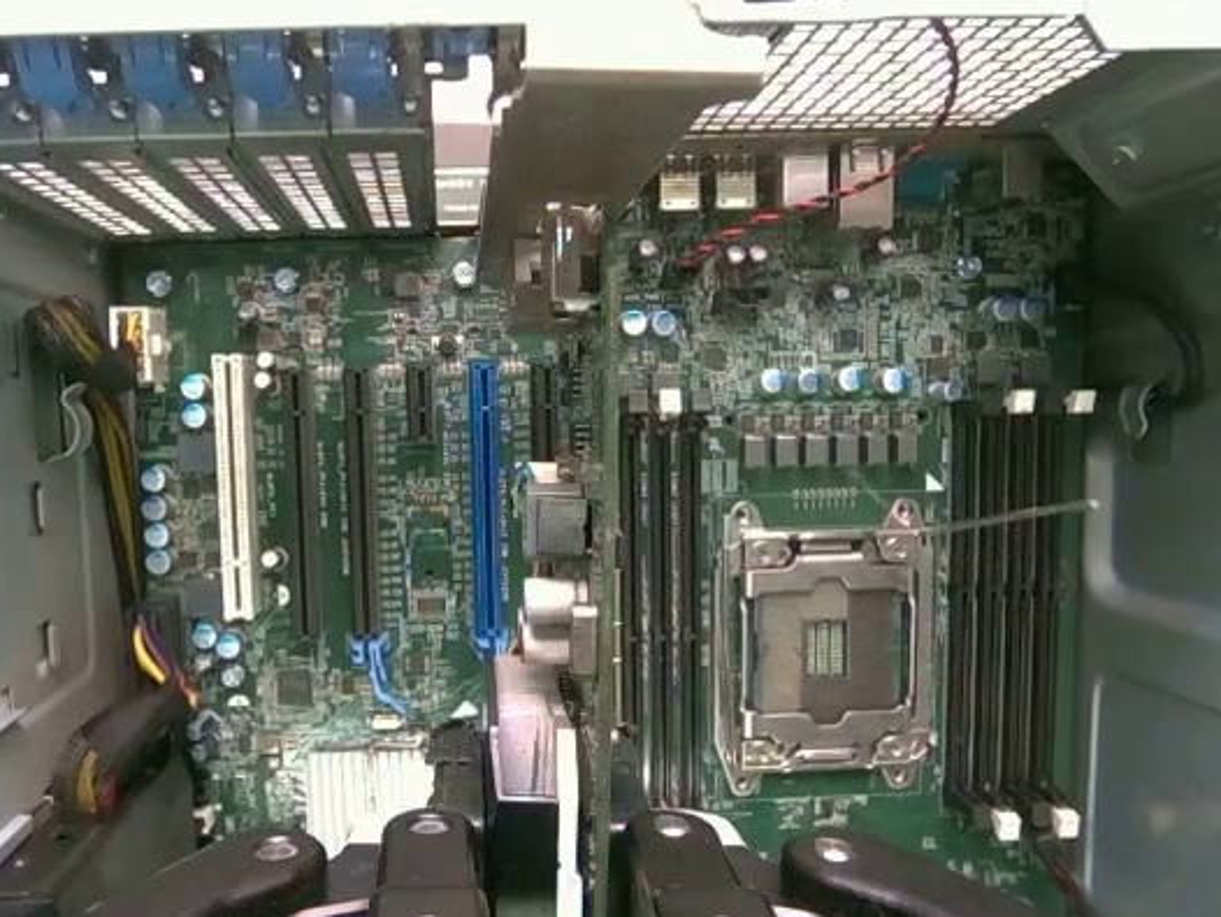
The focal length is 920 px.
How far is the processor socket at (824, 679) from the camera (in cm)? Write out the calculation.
Real span ≈ 8.3 cm
Edges: (824, 530), (824, 769)
Span in the image = 769 − 530 = 239 px
Depth = focal length × real span ÷ span in the image = 920 × 8.3 ÷ 239 = 31.9 cm
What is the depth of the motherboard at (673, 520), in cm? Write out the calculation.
Real span ≈ 31.7 cm
Edges: (142, 500), (1074, 536)
Span in the image = √((1074 − 142)² + (536 − 500)²) = 933 px
Depth = focal length × real span ÷ span in the image = 920 × 31.7 ÷ 933 = 31.3 cm
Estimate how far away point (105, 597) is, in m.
0.29
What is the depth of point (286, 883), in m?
0.10
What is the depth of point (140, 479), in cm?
30.0
